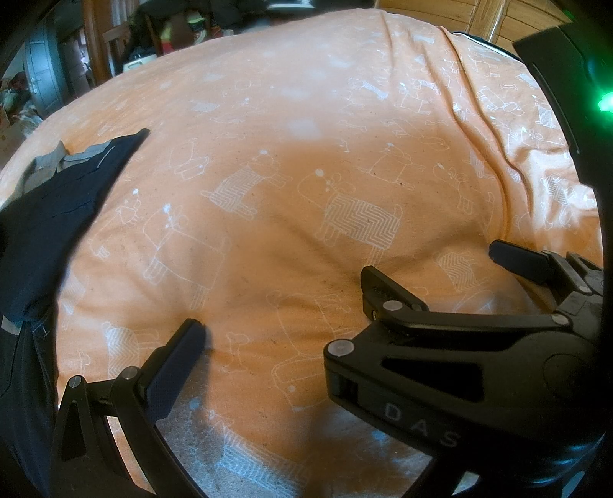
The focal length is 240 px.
[request] Of the surface at (136,306) and the surface at (437,209), which sits deeper in the scene?
[reply] The surface at (437,209).
[request] Find the orange dog-print bed sheet and give the pixel.
[reply] (306,153)
[request] The surface at (497,208) closer than the surface at (182,145)? (yes/no)
[reply] Yes.
